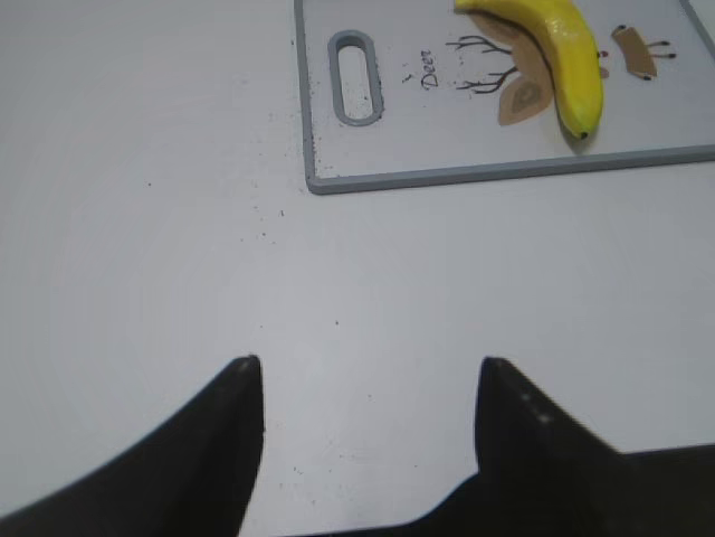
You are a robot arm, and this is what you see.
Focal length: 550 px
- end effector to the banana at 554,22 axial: 384 millimeters
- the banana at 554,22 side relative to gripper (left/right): right
